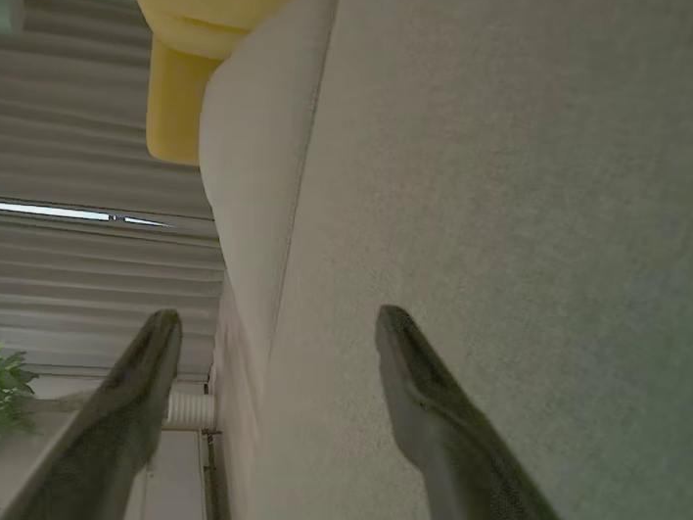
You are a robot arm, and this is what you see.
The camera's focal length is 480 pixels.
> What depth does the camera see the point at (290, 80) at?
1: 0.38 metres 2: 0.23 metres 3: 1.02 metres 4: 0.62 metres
4
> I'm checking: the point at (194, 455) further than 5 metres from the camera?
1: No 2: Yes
1
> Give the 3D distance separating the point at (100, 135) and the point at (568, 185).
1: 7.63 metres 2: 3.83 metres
2
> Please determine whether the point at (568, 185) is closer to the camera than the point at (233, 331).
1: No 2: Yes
2
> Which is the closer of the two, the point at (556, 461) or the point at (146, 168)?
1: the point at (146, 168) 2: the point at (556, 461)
2
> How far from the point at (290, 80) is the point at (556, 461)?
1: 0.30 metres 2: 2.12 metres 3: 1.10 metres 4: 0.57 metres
4
